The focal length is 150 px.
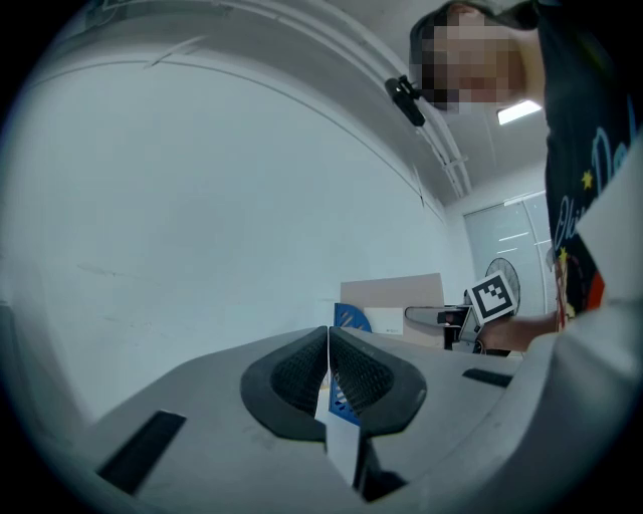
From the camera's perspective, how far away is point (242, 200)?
0.438 meters

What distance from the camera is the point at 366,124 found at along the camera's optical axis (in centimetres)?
120.3

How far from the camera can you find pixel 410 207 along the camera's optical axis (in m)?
1.210

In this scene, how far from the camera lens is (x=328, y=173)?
2.234 feet

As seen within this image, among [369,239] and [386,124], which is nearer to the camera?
[369,239]

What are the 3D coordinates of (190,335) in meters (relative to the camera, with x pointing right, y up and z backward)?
(-0.346, -0.211, -0.296)

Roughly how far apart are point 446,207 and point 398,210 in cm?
218.5

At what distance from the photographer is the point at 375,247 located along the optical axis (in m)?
0.780

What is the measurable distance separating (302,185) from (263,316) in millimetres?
509

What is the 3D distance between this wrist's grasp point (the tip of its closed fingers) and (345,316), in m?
0.278

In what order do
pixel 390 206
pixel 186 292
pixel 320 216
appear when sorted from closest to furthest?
pixel 186 292 → pixel 320 216 → pixel 390 206

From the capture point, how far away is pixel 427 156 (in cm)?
216.1

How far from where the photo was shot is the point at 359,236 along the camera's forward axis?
2.364 ft

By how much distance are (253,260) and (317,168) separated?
0.512 m

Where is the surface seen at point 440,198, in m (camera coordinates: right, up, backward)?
(2.227, 1.090, -2.335)

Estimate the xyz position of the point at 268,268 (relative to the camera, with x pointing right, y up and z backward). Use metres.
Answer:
(-0.166, -0.039, -0.454)

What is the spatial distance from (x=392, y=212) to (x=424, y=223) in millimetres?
674

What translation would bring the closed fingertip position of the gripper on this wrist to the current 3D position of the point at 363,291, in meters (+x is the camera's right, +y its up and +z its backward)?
(0.092, -0.035, -0.250)

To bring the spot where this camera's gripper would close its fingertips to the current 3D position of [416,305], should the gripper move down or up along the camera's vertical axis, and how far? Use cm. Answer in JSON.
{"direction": "down", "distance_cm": 4.6}

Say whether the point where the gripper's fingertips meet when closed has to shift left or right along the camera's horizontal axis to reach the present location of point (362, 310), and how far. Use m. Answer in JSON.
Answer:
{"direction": "right", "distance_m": 0.087}

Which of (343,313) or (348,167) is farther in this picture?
(348,167)

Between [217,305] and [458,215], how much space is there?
3294 mm

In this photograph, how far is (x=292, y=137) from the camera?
0.598m

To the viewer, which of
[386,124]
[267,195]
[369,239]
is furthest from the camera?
[386,124]

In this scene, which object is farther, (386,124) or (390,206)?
(386,124)

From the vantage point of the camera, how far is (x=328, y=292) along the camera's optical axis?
1.838ft

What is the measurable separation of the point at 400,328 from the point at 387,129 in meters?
2.281
